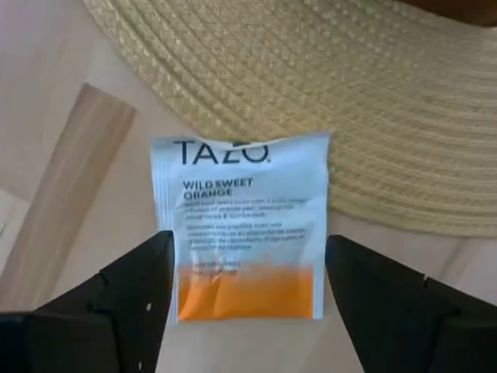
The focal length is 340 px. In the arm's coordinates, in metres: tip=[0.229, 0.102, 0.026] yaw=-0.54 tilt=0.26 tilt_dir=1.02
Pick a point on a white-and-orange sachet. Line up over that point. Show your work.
White-and-orange sachet: at (240, 228)
Going straight down, the gripper lands at: (250, 234)
Offset right in the image ~ -0.004 m
Offset up in the image ~ 0.002 m
Image right, in the arm's axes = (cos(yaw), sin(yaw)) = (cos(-0.54), sin(-0.54)) = (0.858, -0.514)
Image up, in the arm's axes = (-sin(yaw), cos(yaw)) = (0.514, 0.858)
Move = offset right * image right + offset up * image up = -0.004 * (0.858, -0.514) + 0.002 * (0.514, 0.858) = (-0.002, 0.004) m
Goal = tip + move = (0.229, 0.102) + (-0.002, 0.004) = (0.227, 0.106) m
Distance to move = sqrt((-0.002)**2 + 0.004**2) = 0.004 m
Lined up already (within 0.02 m)? 0.004 < 0.02, so yes
